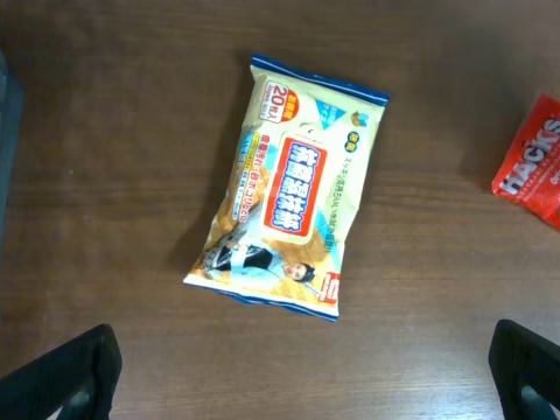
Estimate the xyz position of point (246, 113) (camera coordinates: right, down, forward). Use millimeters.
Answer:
(-32, -95, 380)

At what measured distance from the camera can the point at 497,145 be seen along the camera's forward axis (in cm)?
39.3

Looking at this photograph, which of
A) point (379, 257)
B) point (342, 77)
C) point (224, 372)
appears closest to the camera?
point (224, 372)

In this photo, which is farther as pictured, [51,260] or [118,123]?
[118,123]

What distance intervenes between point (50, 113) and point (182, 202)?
0.487 feet

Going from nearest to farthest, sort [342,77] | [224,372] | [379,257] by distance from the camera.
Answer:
[224,372] < [379,257] < [342,77]

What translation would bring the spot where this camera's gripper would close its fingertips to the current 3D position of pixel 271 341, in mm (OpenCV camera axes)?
(-13, 87, 254)

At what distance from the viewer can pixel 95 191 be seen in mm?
360

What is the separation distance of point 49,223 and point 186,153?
13.5cm

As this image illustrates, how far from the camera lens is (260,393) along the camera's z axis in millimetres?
341

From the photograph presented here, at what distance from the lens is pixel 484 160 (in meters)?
0.389

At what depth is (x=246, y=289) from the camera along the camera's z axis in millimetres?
321

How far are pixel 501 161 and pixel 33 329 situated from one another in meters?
0.478

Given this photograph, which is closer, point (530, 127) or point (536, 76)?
point (530, 127)

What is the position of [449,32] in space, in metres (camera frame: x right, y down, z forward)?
(0.191, -0.200, 0.410)

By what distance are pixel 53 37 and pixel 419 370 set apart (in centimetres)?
47.7

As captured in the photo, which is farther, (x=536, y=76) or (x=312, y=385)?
(x=536, y=76)

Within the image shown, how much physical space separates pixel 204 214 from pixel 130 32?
19.8cm

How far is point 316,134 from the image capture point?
13.68 inches

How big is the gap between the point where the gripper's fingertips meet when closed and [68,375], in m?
0.051

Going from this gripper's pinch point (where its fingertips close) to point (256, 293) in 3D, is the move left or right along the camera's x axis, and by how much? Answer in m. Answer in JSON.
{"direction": "left", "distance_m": 0.026}

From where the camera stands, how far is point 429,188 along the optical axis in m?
0.381

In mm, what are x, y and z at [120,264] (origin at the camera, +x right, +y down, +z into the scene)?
(-142, 49, 351)

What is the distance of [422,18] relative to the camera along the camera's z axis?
16.16 inches

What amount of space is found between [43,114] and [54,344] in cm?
20.8

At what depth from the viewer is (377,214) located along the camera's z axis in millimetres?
373

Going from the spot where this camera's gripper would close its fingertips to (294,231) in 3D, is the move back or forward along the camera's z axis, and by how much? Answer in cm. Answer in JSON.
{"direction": "forward", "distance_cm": 23.6}
